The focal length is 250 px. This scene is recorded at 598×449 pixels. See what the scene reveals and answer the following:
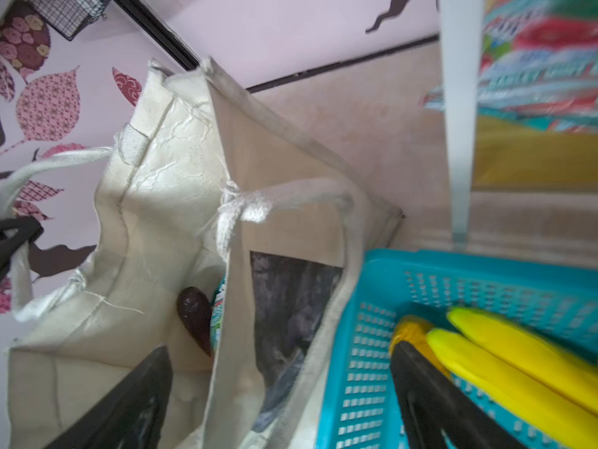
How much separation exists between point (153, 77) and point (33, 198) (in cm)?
47.0

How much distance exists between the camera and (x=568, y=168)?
157mm

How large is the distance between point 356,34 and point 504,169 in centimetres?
45.7

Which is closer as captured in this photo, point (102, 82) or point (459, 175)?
point (459, 175)

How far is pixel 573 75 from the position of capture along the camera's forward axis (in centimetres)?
14.5

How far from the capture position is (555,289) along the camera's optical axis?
19.1 centimetres

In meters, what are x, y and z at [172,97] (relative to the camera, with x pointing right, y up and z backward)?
(-0.120, 0.112, -0.225)

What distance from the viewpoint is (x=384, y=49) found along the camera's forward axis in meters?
0.490

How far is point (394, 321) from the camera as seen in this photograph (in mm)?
309

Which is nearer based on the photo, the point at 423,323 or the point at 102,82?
the point at 423,323

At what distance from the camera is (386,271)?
26.4 centimetres

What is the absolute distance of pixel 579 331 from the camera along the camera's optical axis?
226mm

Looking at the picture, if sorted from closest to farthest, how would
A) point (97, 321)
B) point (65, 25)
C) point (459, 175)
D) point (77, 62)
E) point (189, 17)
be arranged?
point (459, 175)
point (97, 321)
point (65, 25)
point (77, 62)
point (189, 17)

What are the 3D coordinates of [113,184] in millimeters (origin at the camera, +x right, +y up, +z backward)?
(-202, 41, -256)

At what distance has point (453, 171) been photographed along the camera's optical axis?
0.164m

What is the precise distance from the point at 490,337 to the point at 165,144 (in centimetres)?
35.6

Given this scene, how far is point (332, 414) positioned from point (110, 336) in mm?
237
